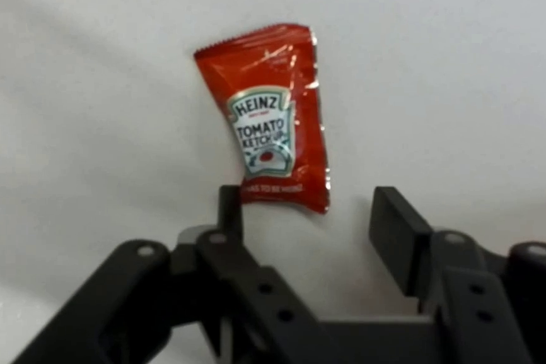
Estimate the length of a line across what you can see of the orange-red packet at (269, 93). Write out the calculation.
Real span ≈ 6.9 cm
Opposite edges: (249, 32), (307, 207)
Span in the image = √((307 - 249)² + (207 - 32)²) = 184 px
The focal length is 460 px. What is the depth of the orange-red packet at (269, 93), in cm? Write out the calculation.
Depth = focal length × real span / span in the image = 460 × 6.9 / 184 = 17.2 cm
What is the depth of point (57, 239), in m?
0.193
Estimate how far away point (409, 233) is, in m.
0.134
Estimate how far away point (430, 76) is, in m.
0.167
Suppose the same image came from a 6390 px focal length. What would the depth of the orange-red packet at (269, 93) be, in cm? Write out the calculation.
Depth = focal length × real span / span in the image = 6390 × 6.9 / 184 = 239.6 cm
